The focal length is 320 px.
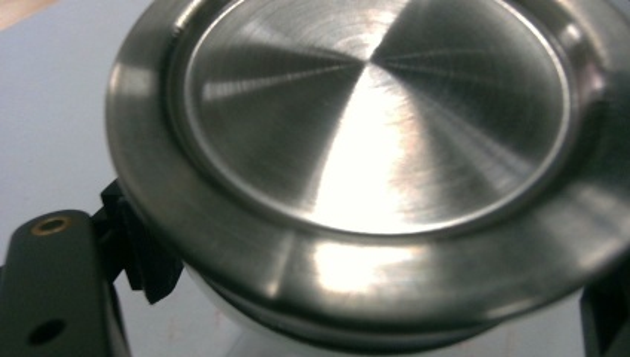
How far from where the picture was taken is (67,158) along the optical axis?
204 mm

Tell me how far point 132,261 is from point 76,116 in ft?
0.621

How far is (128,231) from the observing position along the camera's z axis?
81mm

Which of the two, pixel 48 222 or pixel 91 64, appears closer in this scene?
pixel 48 222

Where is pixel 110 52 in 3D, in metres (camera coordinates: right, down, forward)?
(-0.161, -0.099, 0.251)

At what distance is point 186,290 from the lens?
0.552 ft

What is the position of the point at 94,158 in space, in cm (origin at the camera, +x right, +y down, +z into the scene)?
(-14.1, -1.3, 20.5)

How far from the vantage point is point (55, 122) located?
21.8 centimetres

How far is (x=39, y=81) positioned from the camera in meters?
0.235

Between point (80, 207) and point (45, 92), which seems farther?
point (45, 92)

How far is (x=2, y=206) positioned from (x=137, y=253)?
6.71 inches

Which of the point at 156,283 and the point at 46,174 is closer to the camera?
the point at 156,283

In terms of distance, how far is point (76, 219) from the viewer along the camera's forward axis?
7.7 centimetres

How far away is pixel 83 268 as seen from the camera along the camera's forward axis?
0.064 meters

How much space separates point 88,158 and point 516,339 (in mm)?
270

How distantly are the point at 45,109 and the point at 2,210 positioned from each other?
0.077 meters

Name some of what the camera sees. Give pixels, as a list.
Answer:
- brushed stainless-steel lid [372, 142]

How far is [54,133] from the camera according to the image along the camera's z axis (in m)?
0.213
